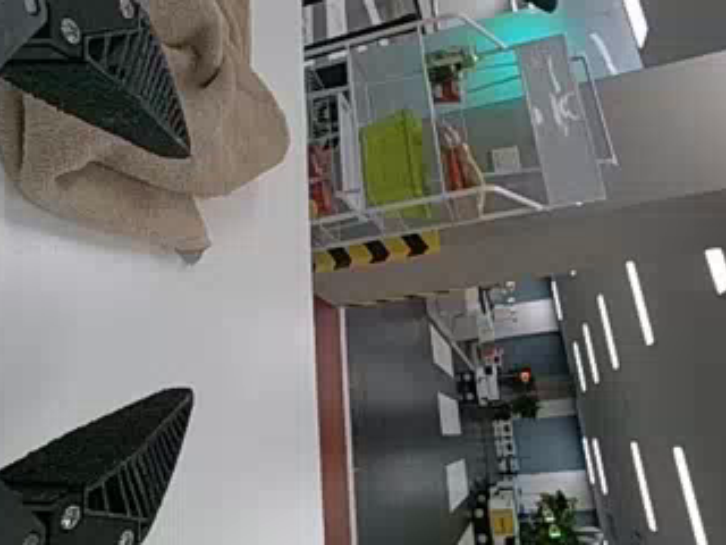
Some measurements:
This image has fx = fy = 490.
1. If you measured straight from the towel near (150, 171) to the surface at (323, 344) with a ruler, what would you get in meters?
Straight line: 2.61m.
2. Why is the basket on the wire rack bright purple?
It isn't purple; it's yellow-green.
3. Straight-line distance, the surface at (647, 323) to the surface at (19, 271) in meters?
That's roughly 6.58m.
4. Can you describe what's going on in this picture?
The view is turned sideways, with two black ribbed gripper fingers over a white surface where a crumpled brown cloth lies. Beyond it are a white rack holding assorted items and a large indoor space with a grey floor, some plants and rows of ceiling lights.
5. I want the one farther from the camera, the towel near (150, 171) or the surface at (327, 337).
My answer is the surface at (327, 337).
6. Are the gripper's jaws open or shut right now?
The gripper is open, with a wide gap between its two black fingers.
